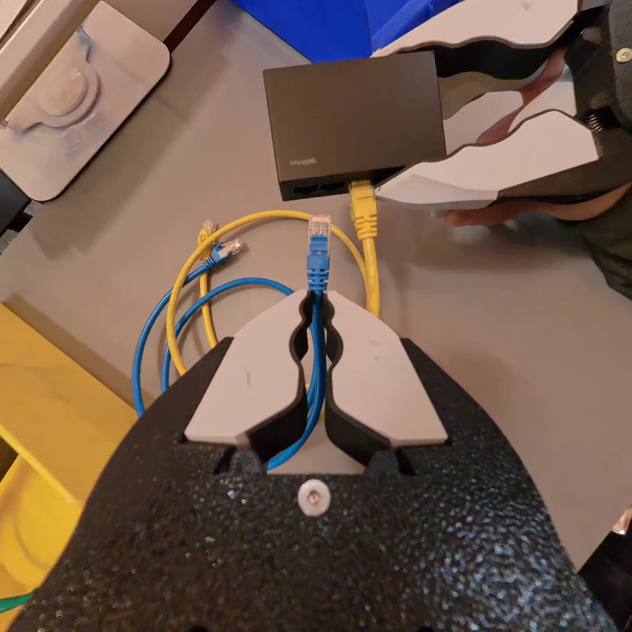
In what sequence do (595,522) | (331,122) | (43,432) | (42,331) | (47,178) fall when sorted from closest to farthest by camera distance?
(331,122) < (43,432) < (595,522) < (42,331) < (47,178)

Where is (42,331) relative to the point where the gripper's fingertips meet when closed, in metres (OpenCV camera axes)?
(-0.282, 0.027, 0.131)

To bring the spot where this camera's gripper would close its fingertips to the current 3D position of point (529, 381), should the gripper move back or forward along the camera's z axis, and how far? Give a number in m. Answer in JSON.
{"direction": "forward", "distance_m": 0.062}

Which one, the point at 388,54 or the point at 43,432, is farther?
the point at 43,432

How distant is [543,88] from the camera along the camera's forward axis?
0.15m

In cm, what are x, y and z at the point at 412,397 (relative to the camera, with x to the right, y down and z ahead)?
(2.7, 2.2, 7.3)

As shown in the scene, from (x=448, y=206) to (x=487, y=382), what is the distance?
15.0 centimetres

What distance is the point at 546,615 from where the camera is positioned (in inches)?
1.46

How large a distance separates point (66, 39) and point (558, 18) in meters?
0.32

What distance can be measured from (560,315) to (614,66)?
0.16 metres

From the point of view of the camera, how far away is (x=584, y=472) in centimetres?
19.3

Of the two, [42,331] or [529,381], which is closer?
[529,381]

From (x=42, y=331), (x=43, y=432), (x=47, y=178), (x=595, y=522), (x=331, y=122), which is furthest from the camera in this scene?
(x=47, y=178)

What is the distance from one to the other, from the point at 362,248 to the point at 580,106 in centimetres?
14.6

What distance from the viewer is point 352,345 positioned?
91 millimetres

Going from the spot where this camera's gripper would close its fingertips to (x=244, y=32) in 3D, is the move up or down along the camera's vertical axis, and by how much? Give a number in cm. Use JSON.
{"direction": "up", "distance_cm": 29.8}

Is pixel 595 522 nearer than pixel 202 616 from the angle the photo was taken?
No

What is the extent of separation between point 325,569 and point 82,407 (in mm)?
249

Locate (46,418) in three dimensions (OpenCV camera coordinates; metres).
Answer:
(-0.178, 0.067, 0.175)

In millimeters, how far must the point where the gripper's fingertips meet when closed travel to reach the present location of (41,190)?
362

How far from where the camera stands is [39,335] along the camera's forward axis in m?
0.27

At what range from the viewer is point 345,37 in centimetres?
21.0

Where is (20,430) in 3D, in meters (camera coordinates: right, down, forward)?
(-0.173, 0.067, 0.155)

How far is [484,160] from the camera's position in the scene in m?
0.12

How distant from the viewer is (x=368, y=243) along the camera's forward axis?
5.44 inches

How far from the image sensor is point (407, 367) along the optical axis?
0.08m

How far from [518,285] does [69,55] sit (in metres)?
0.54
